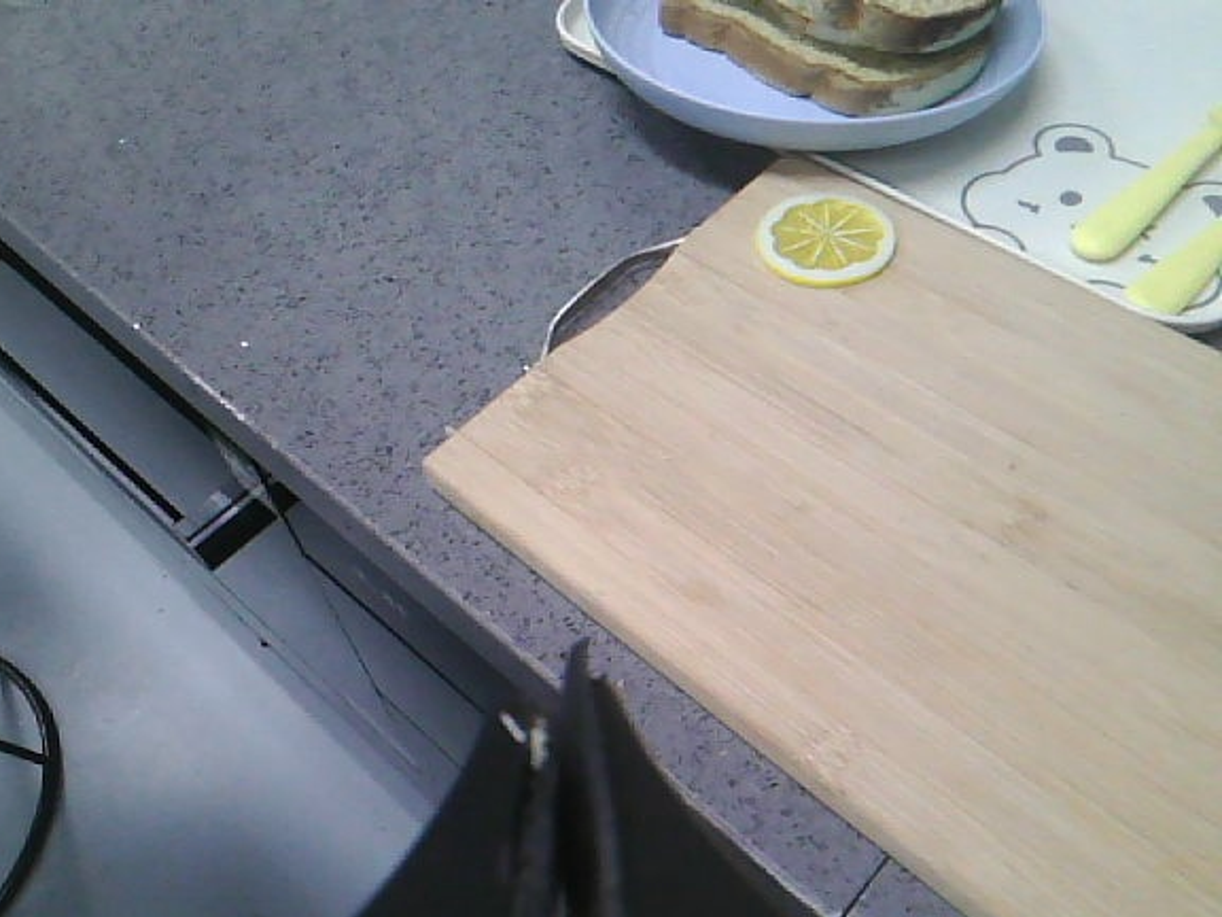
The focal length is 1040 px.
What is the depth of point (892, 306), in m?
0.431
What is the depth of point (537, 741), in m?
0.100
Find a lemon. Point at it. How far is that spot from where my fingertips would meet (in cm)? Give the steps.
Where the fingertips would meet: pixel (563, 771), depth ≈ 11.7 cm
Lemon: pixel (819, 238), depth ≈ 45.3 cm
Forward = object depth - fingertip depth = 45.3 - 11.7 = 33.6 cm
Right of the fingertips ≈ 11.9 cm
Down from the fingertips ≈ -13.8 cm
Straight-line distance = sqrt(forward^2 + right^2 + down^2) = sqrt(33.6^2 + 11.9^2 + (-13.8)^2) = 38.2 cm
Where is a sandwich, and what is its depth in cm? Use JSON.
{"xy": [862, 58], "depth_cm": 49.0}
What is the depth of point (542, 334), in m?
0.463
